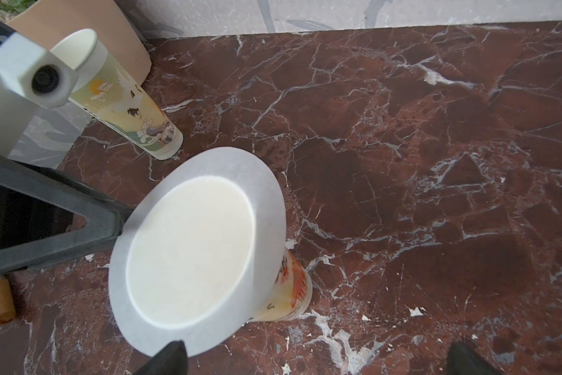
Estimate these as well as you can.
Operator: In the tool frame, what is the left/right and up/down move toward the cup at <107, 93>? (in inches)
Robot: 10.6 in left; 2.1 in up
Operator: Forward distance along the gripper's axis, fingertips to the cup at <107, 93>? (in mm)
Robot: around 298 mm
